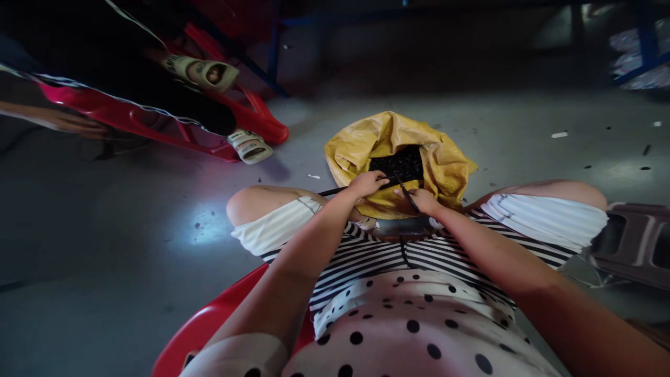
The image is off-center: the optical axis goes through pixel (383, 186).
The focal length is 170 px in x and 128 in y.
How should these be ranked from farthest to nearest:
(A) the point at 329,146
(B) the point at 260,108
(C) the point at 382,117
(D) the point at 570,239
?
1. (B) the point at 260,108
2. (A) the point at 329,146
3. (C) the point at 382,117
4. (D) the point at 570,239

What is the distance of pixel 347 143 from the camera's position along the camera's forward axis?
623mm

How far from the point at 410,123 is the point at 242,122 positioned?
692 millimetres

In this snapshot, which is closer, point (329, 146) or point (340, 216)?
point (340, 216)

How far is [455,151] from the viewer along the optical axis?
19.04 inches

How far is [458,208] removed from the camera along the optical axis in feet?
1.665

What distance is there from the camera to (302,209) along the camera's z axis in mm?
347

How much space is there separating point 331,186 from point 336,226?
60.4cm

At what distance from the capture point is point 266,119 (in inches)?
30.24

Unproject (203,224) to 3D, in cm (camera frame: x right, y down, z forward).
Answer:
(-101.9, 28.2, 93.7)

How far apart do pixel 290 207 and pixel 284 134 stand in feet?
2.599

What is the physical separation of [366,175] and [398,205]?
20.6cm

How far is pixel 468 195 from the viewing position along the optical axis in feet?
2.718

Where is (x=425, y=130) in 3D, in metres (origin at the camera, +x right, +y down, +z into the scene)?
(0.120, -0.208, 0.468)

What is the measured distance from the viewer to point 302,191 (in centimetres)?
43.8

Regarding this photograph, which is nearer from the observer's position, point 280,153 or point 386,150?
point 386,150

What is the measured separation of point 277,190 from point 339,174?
0.825 ft

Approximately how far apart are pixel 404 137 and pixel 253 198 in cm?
44.8

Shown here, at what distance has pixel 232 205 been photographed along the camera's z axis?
31.9 centimetres

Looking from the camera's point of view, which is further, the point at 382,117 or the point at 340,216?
the point at 382,117

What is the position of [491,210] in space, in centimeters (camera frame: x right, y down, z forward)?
(23.4, 6.8, 35.6)

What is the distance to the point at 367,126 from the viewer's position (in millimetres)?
592

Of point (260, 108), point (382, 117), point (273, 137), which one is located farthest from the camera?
point (273, 137)
